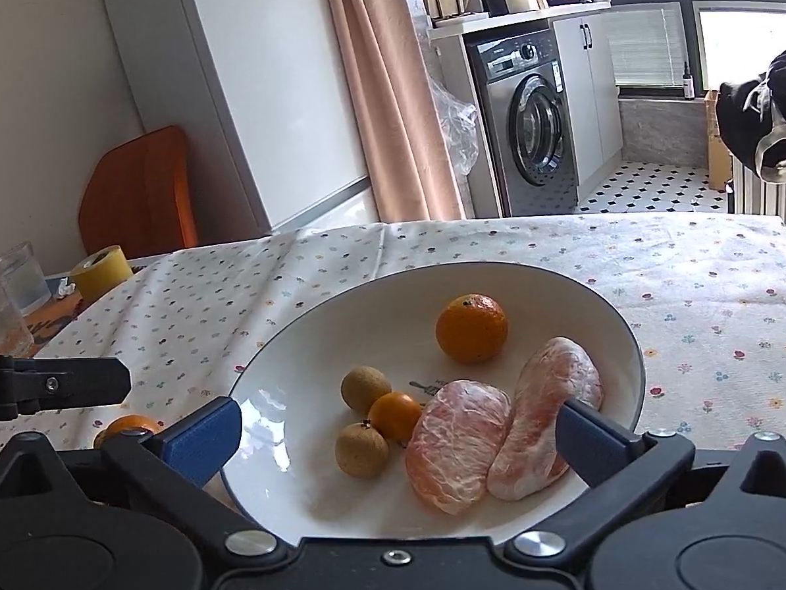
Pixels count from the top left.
nearer of the white bowl and the small orange near [471, 326] = The white bowl
